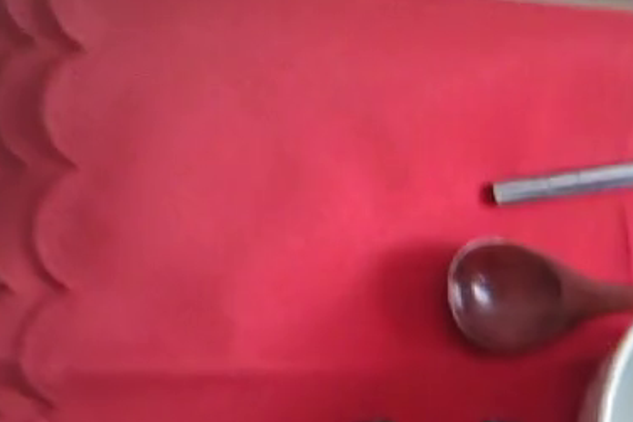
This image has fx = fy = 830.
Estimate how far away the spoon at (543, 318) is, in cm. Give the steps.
Actual span ≈ 3.5 cm
Endpoints: (534, 349), (560, 262)
Apparent span = √((560 - 534)² + (349 - 262)²) = 91 px
Distance from the camera = focal length · actual span / apparent span = 830 · 3.5 / 91 = 31.9 cm
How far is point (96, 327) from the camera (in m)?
0.250
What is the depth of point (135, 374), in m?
0.253
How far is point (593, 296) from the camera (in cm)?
31.4
